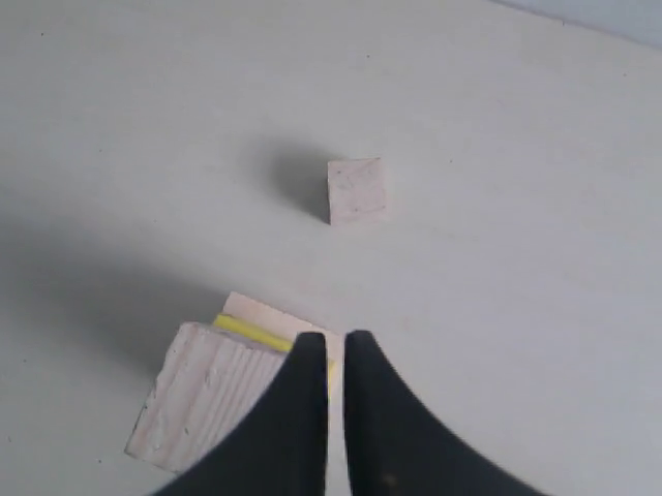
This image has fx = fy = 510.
How far does point (104, 400) sit from point (369, 363) in inches? Round it. Number only. Answer: 13
Of the two, point (302, 169) and point (299, 360), which one is farther back? Answer: point (302, 169)
Depth-wise, which is further back, point (104, 400) or point (369, 363)? Answer: point (104, 400)
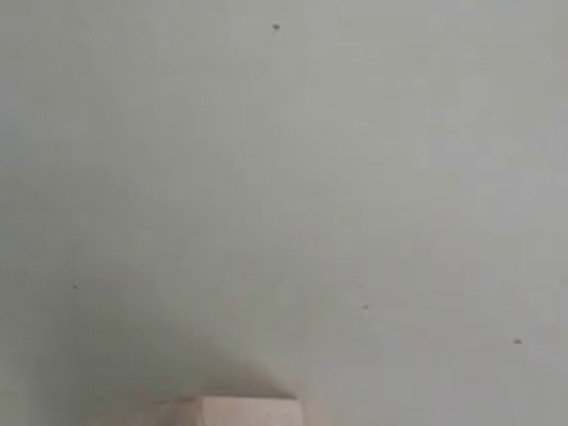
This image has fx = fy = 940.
How far does point (394, 104) sit from point (27, 50) in inches? Round it. Number only. Answer: 6
Of the two, point (10, 29) and point (183, 62), which one is farther back? Answer: point (10, 29)
Depth-wise, which is further back, point (238, 165) or point (27, 50)? Answer: point (27, 50)
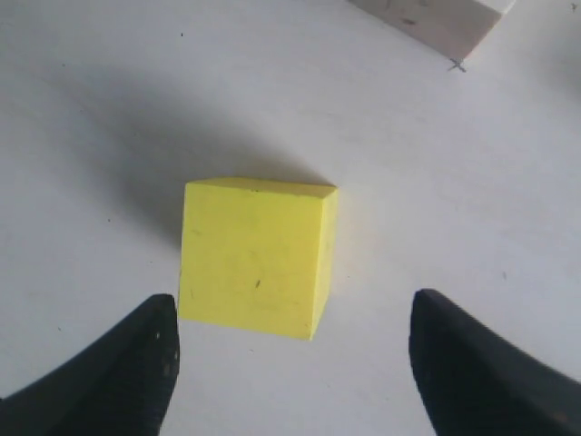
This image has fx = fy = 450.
How far does point (380, 222) sit from point (497, 52) in inches? Round it. Number only. Answer: 4
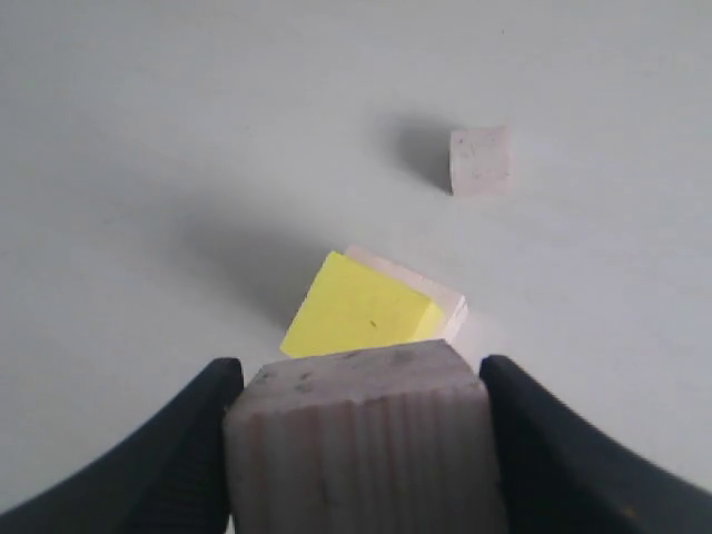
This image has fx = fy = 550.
How far does point (272, 53) sit from point (383, 358) in inches? Round it. Number only. Answer: 17
